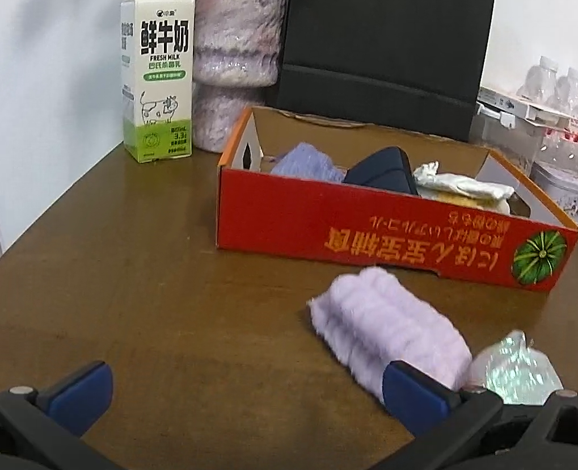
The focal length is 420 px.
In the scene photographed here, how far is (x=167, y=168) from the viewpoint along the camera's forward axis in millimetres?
476

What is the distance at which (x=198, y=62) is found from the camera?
47.2 cm

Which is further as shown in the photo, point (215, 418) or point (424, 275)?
point (424, 275)

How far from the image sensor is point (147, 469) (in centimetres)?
16.5

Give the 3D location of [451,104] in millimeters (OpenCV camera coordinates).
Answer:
(206, -165, 490)

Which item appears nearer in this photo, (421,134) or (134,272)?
(134,272)

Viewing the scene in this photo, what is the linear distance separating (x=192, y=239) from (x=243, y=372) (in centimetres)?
14.9

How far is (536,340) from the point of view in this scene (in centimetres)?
28.8

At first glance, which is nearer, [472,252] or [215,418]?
[215,418]

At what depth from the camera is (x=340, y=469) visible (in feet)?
0.60

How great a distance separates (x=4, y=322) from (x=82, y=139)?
19.55 inches

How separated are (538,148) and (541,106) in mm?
74

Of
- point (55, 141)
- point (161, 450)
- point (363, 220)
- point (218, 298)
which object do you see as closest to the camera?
point (161, 450)

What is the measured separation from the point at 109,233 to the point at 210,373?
17.6cm

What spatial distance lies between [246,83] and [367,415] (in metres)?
0.40

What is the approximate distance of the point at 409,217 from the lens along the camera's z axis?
31.5 centimetres

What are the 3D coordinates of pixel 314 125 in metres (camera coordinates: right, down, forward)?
(0.032, -0.133, 0.505)

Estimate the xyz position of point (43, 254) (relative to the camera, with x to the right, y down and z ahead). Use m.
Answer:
(-0.195, 0.013, 0.297)

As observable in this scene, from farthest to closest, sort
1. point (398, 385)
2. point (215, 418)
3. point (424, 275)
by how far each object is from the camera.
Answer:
point (424, 275) > point (215, 418) > point (398, 385)

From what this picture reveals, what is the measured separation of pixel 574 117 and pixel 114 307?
0.69 m

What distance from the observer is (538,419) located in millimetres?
75

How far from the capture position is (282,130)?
0.51 meters

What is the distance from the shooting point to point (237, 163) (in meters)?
0.36
